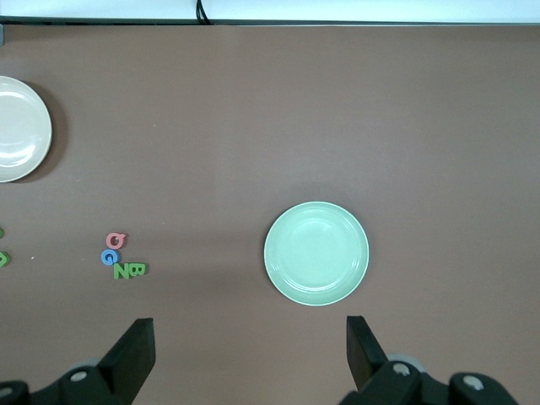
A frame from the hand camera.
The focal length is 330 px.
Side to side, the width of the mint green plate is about 7.8 in.
